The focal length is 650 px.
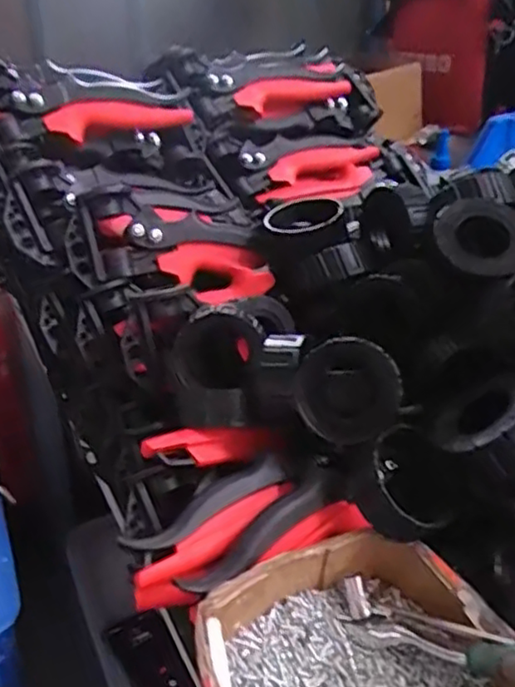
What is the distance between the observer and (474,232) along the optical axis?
1.525ft

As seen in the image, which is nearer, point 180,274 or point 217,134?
point 180,274

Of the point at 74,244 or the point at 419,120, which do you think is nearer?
the point at 74,244

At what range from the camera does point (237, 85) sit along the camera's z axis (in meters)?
0.694

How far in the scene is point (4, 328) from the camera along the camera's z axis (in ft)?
3.472

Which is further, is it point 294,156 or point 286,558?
point 294,156

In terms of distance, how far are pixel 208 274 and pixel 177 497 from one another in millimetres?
193

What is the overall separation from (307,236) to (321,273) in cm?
3.7

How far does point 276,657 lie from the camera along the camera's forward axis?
0.366 metres

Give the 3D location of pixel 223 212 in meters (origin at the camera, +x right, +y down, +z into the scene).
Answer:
(-0.033, -0.124, 0.624)

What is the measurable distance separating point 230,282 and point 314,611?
0.269m

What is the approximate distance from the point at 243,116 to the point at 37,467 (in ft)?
2.101

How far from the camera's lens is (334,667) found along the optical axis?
0.371 m

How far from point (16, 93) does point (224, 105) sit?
21.0 centimetres

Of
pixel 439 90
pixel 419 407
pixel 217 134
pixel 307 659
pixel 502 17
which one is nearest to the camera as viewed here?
pixel 307 659

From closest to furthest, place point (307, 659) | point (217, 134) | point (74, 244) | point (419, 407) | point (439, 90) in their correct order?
point (307, 659)
point (419, 407)
point (74, 244)
point (217, 134)
point (439, 90)

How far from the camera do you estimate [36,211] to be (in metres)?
0.570

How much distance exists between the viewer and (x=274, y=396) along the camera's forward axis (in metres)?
0.443

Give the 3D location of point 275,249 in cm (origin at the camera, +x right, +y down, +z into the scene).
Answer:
(1.5, -7.8, 54.5)

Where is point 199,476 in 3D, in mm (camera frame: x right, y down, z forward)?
(-41, 95, 465)

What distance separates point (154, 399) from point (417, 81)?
0.721m

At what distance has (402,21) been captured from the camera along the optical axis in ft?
3.422

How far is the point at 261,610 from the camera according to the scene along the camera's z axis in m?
0.383
